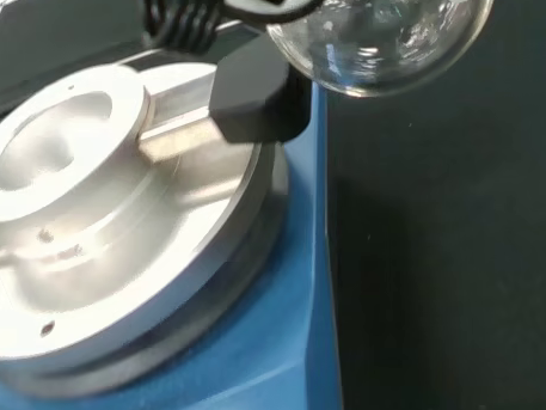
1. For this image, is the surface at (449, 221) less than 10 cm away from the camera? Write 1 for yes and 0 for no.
0
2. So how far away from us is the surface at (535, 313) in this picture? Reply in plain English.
Somewhere near 27.5 cm.
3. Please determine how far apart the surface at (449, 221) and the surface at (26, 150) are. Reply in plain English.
It's about 17.8 cm.
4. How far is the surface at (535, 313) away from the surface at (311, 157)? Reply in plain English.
~10.4 cm
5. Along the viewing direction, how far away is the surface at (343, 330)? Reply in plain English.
30.6 cm or so.
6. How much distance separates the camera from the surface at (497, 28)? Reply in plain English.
The depth is 39.1 cm.
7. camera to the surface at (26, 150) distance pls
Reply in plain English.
It's about 27.7 cm away.
